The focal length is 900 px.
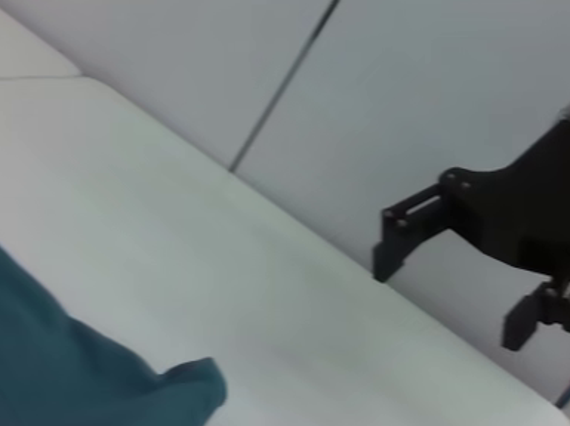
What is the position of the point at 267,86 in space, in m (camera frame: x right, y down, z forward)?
(-0.017, -0.122, 0.870)

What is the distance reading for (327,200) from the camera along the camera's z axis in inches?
34.46

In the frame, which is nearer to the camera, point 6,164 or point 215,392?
point 215,392

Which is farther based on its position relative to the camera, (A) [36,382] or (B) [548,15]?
(B) [548,15]

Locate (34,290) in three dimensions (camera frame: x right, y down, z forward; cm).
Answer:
(-14.1, 4.4, 50.2)

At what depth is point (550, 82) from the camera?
2.627 feet

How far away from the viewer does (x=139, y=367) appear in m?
0.483

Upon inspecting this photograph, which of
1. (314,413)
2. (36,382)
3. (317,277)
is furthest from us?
(317,277)

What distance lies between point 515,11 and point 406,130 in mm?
139

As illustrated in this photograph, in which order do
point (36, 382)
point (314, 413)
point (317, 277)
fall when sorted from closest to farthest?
point (36, 382), point (314, 413), point (317, 277)

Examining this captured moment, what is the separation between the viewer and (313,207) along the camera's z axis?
881mm

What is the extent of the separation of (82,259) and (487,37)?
16.91 inches

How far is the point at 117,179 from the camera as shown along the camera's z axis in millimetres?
716

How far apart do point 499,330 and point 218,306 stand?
338 mm

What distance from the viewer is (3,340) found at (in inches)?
17.58

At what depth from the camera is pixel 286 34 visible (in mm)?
855

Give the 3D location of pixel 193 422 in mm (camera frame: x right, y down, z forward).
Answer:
(-47, 108, 462)

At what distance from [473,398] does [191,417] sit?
13.49 inches

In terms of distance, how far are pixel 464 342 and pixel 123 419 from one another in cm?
47.0

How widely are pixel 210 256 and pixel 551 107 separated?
33.4 cm

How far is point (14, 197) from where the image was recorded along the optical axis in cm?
58.9

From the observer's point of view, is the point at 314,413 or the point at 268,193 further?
the point at 268,193

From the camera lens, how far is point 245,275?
69.3 cm
